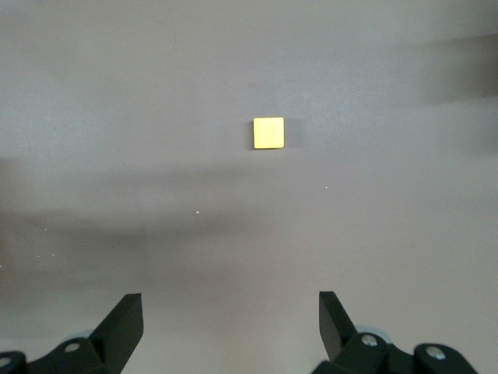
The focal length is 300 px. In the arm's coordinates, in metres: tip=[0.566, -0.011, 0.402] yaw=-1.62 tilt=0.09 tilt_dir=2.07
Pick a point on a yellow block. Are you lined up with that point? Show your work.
Yellow block: pixel (268, 128)
Where the gripper would land: (259, 185)
Offset right in the image ≈ 0.018 m
Offset up in the image ≈ 0.101 m
Image right, in the arm's axes = (cos(yaw), sin(yaw)) = (cos(-1.62), sin(-1.62)) = (-0.049, -0.999)
Image up, in the arm's axes = (-sin(yaw), cos(yaw)) = (0.999, -0.049)
Move = offset right × image right + offset up × image up = 0.018 × (-0.049, -0.999) + 0.101 × (0.999, -0.049) = (0.100, -0.023) m
New position = tip + move = (0.566, -0.011) + (0.100, -0.023) = (0.666, -0.034) m
Distance to move = √(0.100² + (-0.023)²) = 0.103 m
Lined up (within 0.02 m)? 0.103 ≥ 0.02, so no
